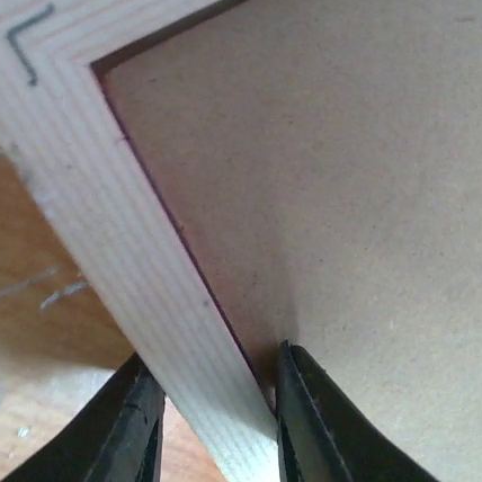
<question>Q: how far are the fingertips from the bent metal staple at (x=10, y=34)? Roughly is fine.</question>
<answer>From the end effector fingertips to the bent metal staple at (x=10, y=34) it is 7 centimetres.</answer>
